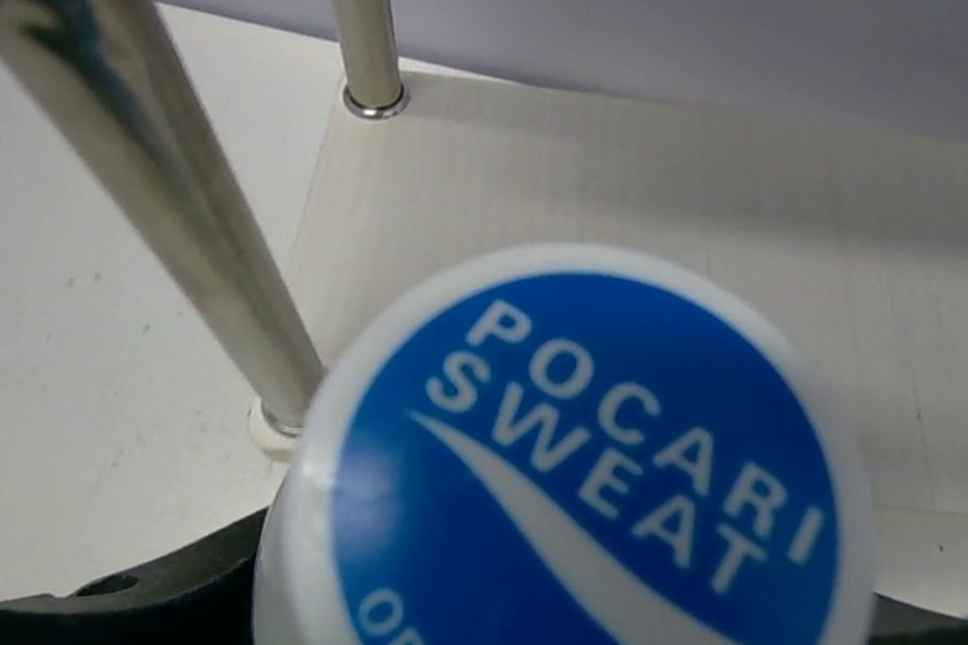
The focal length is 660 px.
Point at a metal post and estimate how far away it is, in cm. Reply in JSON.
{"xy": [364, 17], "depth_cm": 26.4}
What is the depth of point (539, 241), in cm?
28.9
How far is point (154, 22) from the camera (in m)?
0.107
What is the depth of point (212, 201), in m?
0.139
